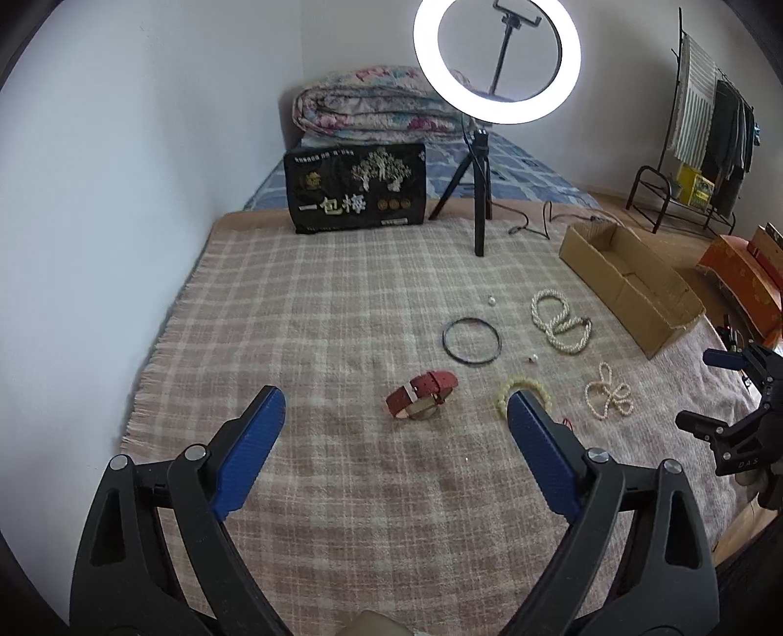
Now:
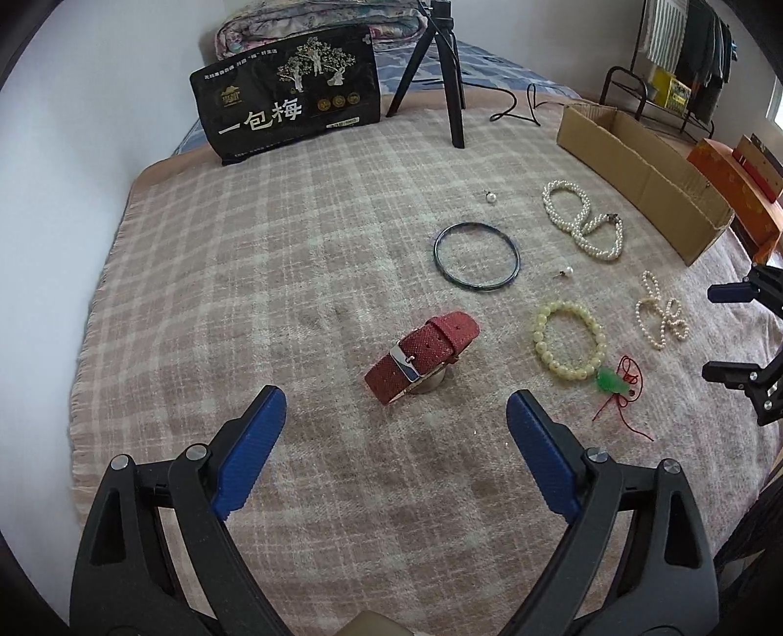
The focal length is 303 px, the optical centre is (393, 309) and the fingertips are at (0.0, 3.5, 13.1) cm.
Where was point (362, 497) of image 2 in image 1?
[368, 474]
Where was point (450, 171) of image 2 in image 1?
[467, 276]
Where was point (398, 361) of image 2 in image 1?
[407, 390]
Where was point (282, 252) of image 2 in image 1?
[340, 315]
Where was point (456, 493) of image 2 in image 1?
[428, 484]
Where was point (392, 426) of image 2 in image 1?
[395, 435]
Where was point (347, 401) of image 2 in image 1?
[370, 415]
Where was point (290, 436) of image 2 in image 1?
[330, 430]
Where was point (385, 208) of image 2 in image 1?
[415, 299]
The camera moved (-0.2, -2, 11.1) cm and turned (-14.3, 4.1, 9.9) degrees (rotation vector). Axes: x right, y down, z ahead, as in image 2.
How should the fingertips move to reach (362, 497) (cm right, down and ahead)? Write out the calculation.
Same point in image 1: (368, 474)
Lens distortion: large, but it mostly cancels out here
Without the rotation = (368, 474) rotated by (14.3, -4.1, -9.9) degrees = (370, 390)
Disparity in y = 390 - 497 = -107 px
Pixels from centre = 390 - 309 = 81 px
Depth = (focal length × move down - pixels from centre × move ahead) / disparity = (303 × (-2) - 81 × 11.1) / (-107) = (-606 - 899.1) / (-107) = -1505.1 / (-107) = 14.1 cm
Right of the camera ≈ -1.7 cm
Down from the camera ≈ 10.3 cm
Offset = (right, down, depth) - fingertips = (-1.7, 10.3, 14.1) - (0.0, 3.5, 13.1) = (-1.7, 6.8, 1.0) cm
Between the fingers? no
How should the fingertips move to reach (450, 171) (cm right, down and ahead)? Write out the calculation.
Same point in image 1: (467, 276)
Lens distortion: too large to triangulate
Depth by eye ≈ 28.4 cm
Right of the camera ≈ 5.9 cm
Down from the camera ≈ -14.2 cm
Offset = (right, down, depth) - fingertips = (5.9, -14.2, 28.4) - (0.0, 3.5, 13.1) = (5.9, -17.7, 15.3) cm
Between the fingers? no
